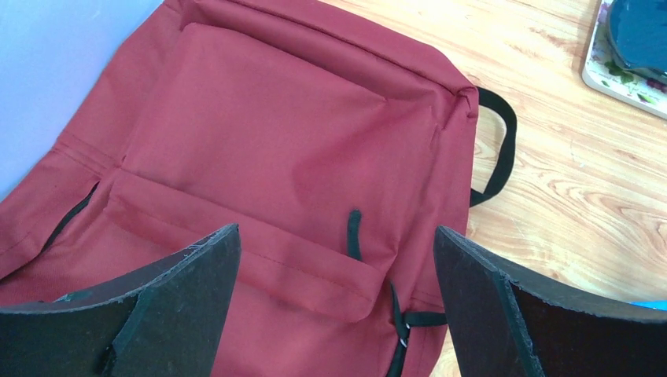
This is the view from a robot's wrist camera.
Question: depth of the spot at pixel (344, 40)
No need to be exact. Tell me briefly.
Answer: The camera sees the spot at pixel (344, 40) at a depth of 29 centimeters.

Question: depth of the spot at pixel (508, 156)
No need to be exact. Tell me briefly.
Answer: The camera sees the spot at pixel (508, 156) at a depth of 34 centimeters.

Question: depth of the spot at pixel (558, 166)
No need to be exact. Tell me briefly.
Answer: The camera sees the spot at pixel (558, 166) at a depth of 36 centimeters.

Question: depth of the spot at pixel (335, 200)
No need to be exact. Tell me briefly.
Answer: The camera sees the spot at pixel (335, 200) at a depth of 28 centimeters.

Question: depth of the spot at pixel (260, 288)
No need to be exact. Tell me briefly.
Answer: The camera sees the spot at pixel (260, 288) at a depth of 27 centimeters.

